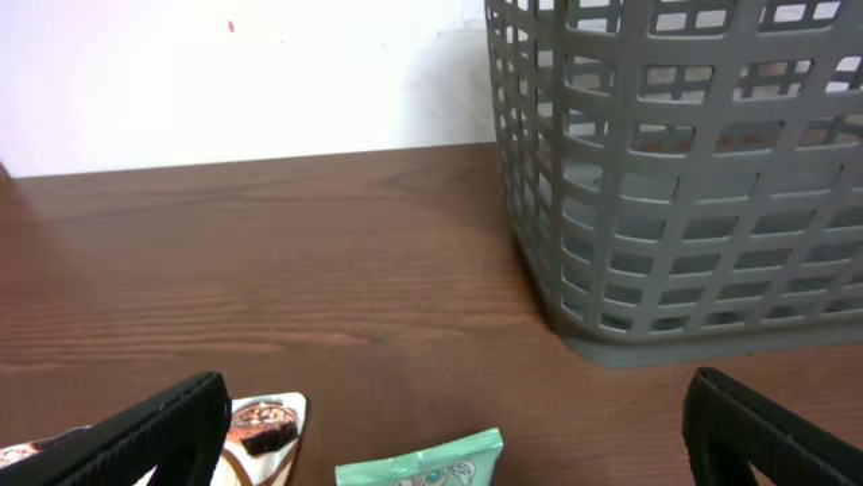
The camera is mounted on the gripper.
Prompt: Based on the hand-eye camera, up or down to aim at the basket seen at [678, 105]?
A) down
B) up
Response: B)

Prompt: How far away along the pointing direction is the basket seen at [678, 105] from the gripper fingertips?
A) 34.0 centimeters
B) 18.4 centimeters
C) 10.0 centimeters
Response: C)

Prompt: Which way must you shift to be aligned with the basket seen at [678, 105]: left or right?
A) left
B) right
Response: B)

